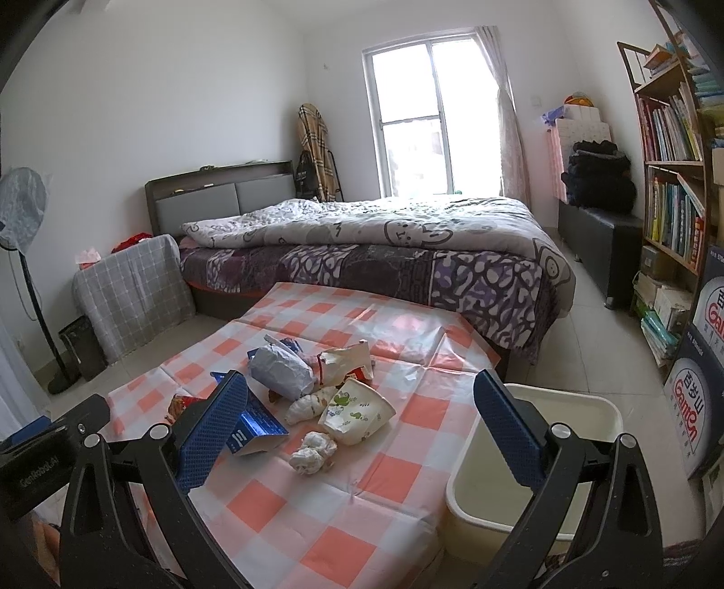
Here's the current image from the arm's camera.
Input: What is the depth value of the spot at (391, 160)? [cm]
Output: Around 270.8 cm.
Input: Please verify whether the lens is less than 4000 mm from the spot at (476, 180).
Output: Yes
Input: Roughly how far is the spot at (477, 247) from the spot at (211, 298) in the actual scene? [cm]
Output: The distance is about 128.5 cm.
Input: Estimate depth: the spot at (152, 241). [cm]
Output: It's roughly 120.2 cm from the lens.
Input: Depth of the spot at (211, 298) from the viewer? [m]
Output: That's 1.326 m.
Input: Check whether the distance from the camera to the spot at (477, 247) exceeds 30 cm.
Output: Yes
